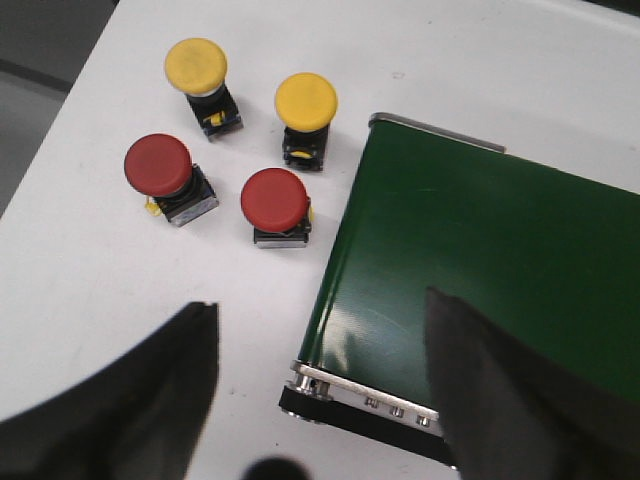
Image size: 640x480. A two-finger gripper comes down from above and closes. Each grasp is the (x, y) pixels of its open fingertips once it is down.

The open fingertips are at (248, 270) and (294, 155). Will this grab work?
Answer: Yes

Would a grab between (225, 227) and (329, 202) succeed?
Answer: Yes

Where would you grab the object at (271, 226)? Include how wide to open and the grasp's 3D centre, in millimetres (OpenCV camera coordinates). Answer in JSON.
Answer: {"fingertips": [[231, 227], [323, 199]], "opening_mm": 61, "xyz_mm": [-27, -3, 309]}

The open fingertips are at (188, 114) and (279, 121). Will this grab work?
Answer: No

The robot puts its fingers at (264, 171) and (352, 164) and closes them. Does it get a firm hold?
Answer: No

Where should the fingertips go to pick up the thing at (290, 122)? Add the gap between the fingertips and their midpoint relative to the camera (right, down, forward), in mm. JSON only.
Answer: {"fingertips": [[262, 125], [351, 119]], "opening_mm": 59, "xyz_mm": [-9, -64, 327]}

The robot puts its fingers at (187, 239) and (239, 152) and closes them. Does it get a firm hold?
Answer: No

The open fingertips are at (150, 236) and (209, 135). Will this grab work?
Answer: Yes

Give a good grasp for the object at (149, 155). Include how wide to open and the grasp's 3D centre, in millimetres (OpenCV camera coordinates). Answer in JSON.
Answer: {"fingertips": [[133, 212], [210, 152]], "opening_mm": 61, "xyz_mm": [-94, -23, 314]}

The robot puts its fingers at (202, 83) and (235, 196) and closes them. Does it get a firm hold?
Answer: No

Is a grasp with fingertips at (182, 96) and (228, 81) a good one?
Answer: No

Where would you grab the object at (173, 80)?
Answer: [[163, 105], [247, 72]]

